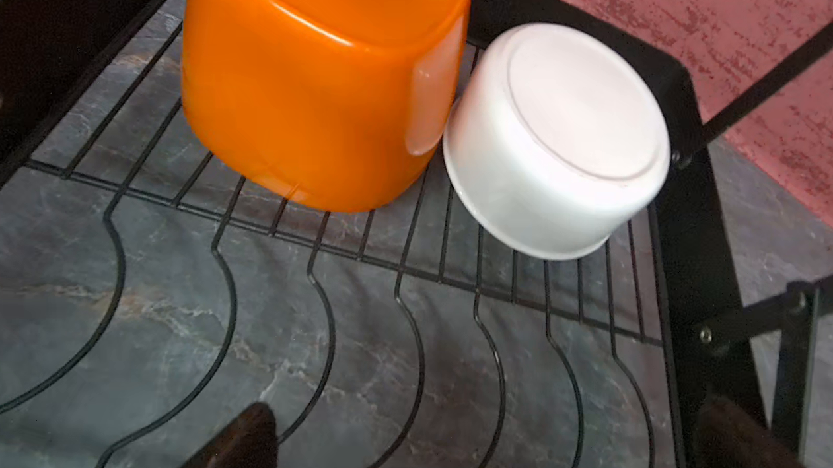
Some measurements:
If the photo were rotated 360 degrees, which side would the white bowl located at <557, 141> end up on, left or right?
Answer: right
Which side edge of the image, left or right, would the white bowl located at <557, 141> reach if pushed sideways along the longest route out?
Answer: left
